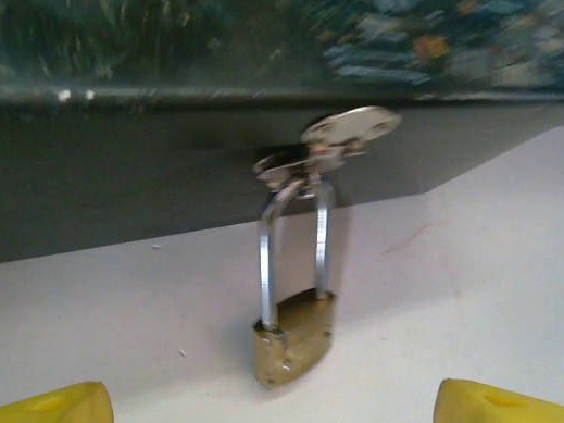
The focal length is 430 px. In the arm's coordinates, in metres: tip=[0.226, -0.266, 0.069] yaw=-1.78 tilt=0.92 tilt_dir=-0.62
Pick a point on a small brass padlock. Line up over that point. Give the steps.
Small brass padlock: pixel (295, 337)
Where the gripper would land: (199, 400)
Offset right in the picture ≈ 0.022 m
Offset up in the picture ≈ 0.018 m
Picture right, in the arm's axes = (cos(yaw), sin(yaw)) = (cos(-1.78), sin(-1.78)) = (-0.208, -0.978)
Picture up, in the arm's axes = (-sin(yaw), cos(yaw)) = (0.978, -0.208)
Move = offset right · picture right + offset up · picture up = 0.022 · (-0.208, -0.978) + 0.018 · (0.978, -0.208) = (0.013, -0.025) m
Target = tip + move = (0.226, -0.266) + (0.013, -0.025) = (0.239, -0.291) m
Distance to move = √(0.013² + (-0.025)²) = 0.028 m
Lined up before moving (within 0.02 m)? 0.028 ≥ 0.02, so no
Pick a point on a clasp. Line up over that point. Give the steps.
Clasp: pixel (336, 136)
Where the gripper would land: (199, 400)
Offset right in the picture ≈ 0.002 m
Offset up in the picture ≈ 0.053 m
Picture right, in the arm's axes = (cos(yaw), sin(yaw)) = (cos(-1.78), sin(-1.78)) = (-0.208, -0.978)
Picture up, in the arm's axes = (-sin(yaw), cos(yaw)) = (0.978, -0.208)
Move = offset right · picture right + offset up · picture up = 0.002 · (-0.208, -0.978) + 0.053 · (0.978, -0.208) = (0.051, -0.013) m
Target = tip + move = (0.226, -0.266) + (0.051, -0.013) = (0.277, -0.279) m
Distance to move = √(0.051² + (-0.013)²) = 0.053 m
Lined up before moving (within 0.02 m)? 0.053 ≥ 0.02, so no
